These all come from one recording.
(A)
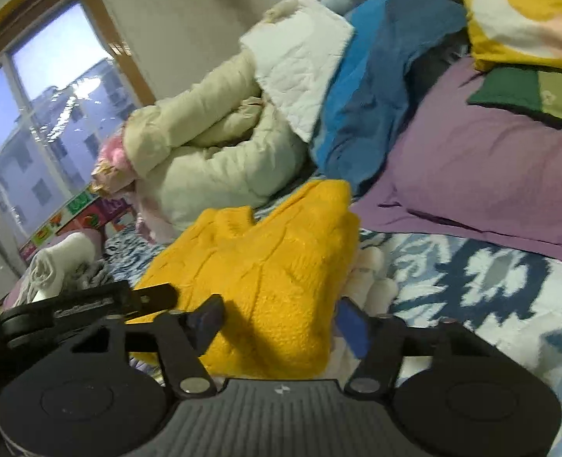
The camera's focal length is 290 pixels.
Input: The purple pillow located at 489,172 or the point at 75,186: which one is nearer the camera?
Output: The purple pillow located at 489,172
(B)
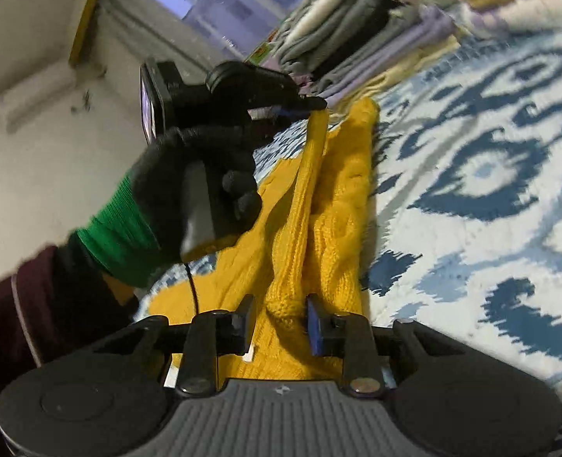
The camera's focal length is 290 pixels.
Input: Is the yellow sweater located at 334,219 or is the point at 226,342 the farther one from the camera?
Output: The yellow sweater located at 334,219
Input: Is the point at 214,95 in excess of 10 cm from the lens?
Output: Yes
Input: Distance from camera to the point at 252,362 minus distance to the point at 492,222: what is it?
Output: 5.6 cm
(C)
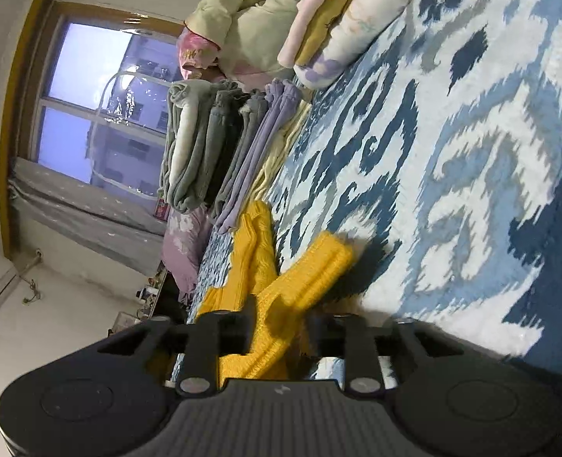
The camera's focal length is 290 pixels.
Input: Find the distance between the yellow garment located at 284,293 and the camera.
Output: 14.3 cm
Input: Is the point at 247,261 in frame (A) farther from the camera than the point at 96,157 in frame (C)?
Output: No
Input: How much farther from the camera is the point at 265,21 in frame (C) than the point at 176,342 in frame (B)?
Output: 53.9 cm
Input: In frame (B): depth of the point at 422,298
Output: 12.5 cm
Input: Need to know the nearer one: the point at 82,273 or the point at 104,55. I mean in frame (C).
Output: The point at 104,55
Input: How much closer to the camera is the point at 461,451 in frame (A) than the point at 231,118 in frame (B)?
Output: 20.1 cm
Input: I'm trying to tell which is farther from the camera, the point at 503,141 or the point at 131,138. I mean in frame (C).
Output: The point at 131,138
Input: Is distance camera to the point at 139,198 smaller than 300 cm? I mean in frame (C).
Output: Yes
